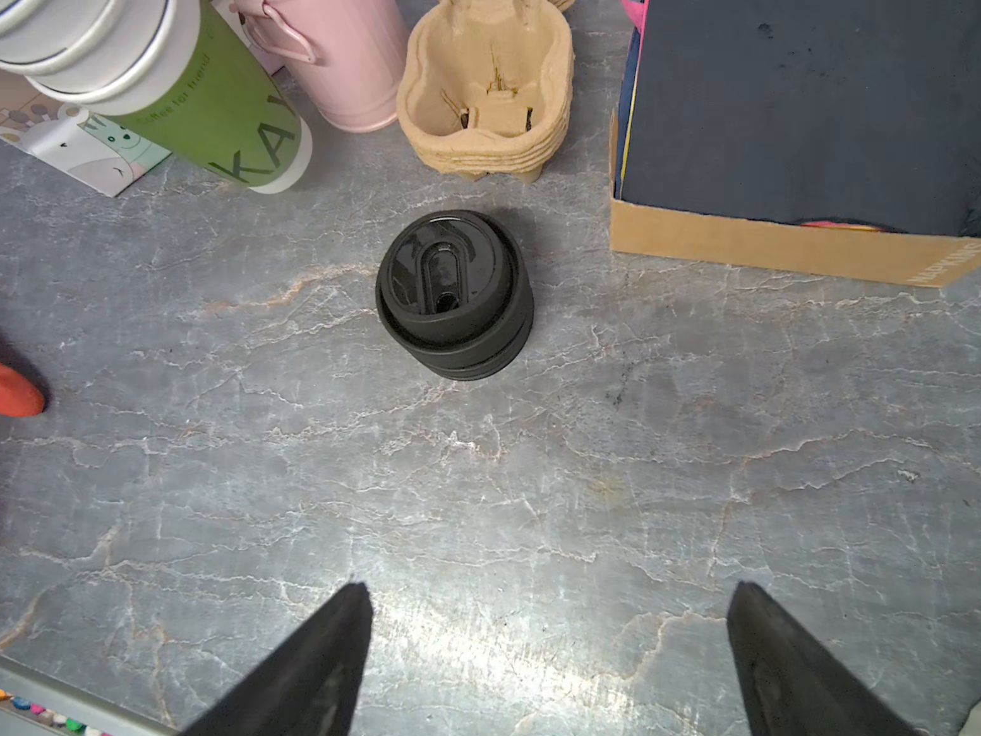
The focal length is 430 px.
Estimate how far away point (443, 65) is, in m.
0.282
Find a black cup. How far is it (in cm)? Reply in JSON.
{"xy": [451, 293], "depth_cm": 23.9}
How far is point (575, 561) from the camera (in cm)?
25.3
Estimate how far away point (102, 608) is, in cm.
28.0
